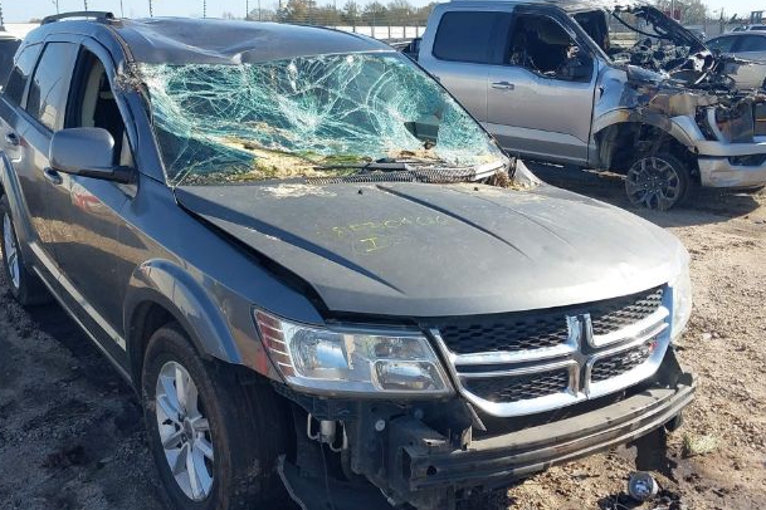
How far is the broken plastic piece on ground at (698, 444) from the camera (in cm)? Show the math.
Opposite edges: (682, 445), (718, 445)
Actual size ≈ 17.2 cm
Size in the image = 718 - 682 = 36 px
Focal length ≈ 810 px
Depth = focal length · actual size / size in the image = 810 · 17.2 / 36 = 387.0 cm
